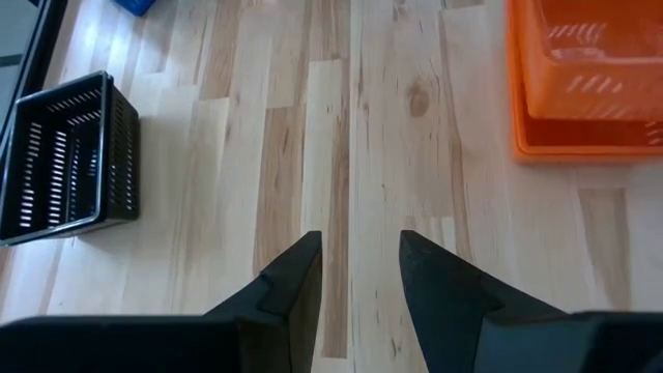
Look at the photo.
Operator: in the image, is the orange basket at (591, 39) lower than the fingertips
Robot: No
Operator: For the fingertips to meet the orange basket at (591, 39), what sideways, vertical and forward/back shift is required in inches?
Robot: Right by 8.1 in, up by 3.1 in, forward by 8.3 in
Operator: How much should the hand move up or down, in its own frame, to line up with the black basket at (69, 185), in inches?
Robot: Down by 2.5 in
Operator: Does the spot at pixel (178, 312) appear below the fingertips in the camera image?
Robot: Yes
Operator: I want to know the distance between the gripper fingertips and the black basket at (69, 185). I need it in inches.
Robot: 15.1 in
